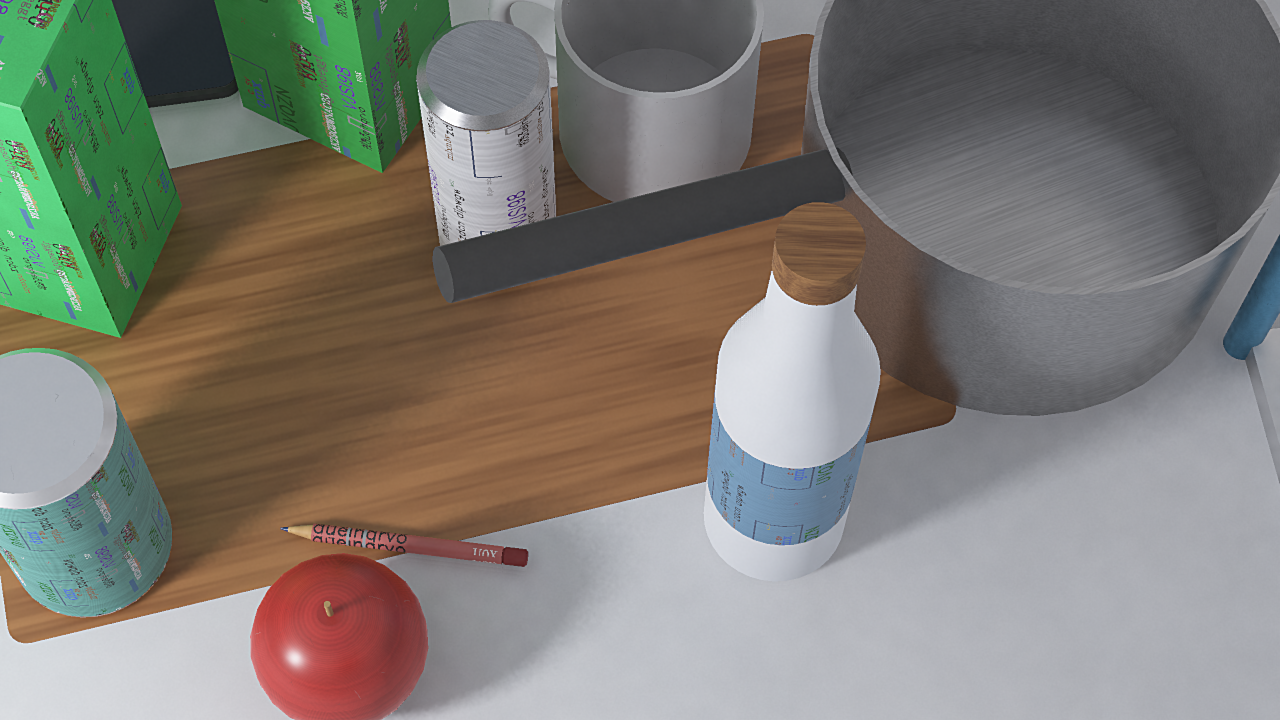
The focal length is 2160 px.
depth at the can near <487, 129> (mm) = 851
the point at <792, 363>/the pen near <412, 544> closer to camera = point at <792, 363>
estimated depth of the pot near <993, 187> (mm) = 989
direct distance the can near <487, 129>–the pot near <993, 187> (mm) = 262
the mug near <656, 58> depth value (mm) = 1020
